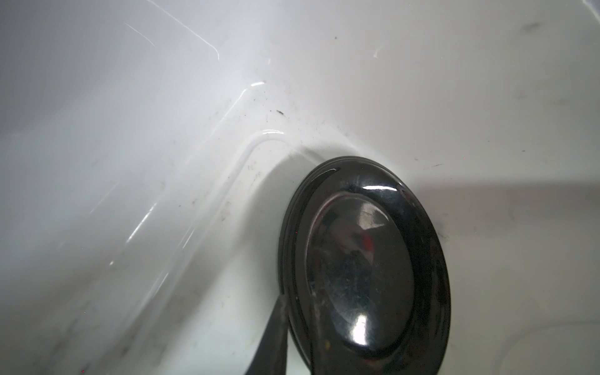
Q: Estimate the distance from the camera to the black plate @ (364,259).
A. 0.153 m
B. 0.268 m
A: A
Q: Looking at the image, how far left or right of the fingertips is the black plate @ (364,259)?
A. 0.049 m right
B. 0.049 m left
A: A
